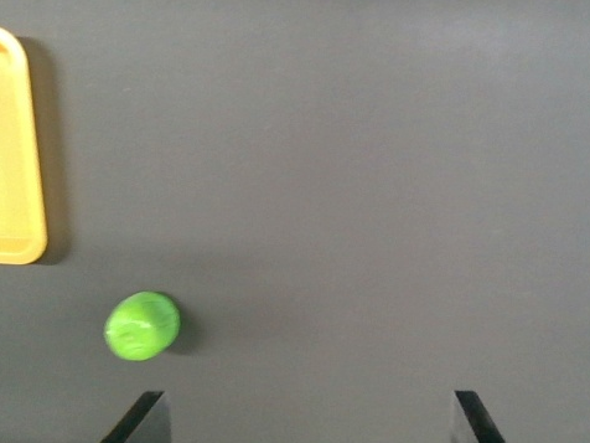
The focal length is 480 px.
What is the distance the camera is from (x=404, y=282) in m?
0.576

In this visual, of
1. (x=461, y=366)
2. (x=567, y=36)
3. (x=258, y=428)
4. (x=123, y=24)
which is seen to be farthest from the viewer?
(x=258, y=428)

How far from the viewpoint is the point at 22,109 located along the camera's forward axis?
1.823 ft

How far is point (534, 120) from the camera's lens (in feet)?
1.702

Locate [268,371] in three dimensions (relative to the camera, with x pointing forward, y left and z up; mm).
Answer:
(622, 34, -196)

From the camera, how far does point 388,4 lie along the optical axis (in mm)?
512

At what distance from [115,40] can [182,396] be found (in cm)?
44.6

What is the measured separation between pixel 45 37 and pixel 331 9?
0.321m

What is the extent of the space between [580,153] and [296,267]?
0.354 m

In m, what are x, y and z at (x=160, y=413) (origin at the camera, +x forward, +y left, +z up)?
(0.148, 0.041, -0.059)

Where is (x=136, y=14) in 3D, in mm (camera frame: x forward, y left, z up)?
(546, 172, 226)

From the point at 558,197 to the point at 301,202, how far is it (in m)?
0.299

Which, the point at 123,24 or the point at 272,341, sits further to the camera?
the point at 272,341

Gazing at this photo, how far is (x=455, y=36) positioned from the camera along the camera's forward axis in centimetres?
51.1

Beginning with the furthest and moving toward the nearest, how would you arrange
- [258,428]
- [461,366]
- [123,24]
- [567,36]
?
[258,428]
[461,366]
[123,24]
[567,36]

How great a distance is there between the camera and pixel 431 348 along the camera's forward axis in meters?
0.590

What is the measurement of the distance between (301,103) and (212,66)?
0.351 feet

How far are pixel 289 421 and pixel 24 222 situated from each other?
41.9 centimetres

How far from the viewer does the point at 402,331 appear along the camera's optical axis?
590 mm

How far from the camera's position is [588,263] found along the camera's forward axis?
1.787ft

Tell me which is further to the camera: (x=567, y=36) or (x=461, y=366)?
(x=461, y=366)

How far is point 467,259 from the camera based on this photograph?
561 mm

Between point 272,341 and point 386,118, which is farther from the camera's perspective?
point 272,341
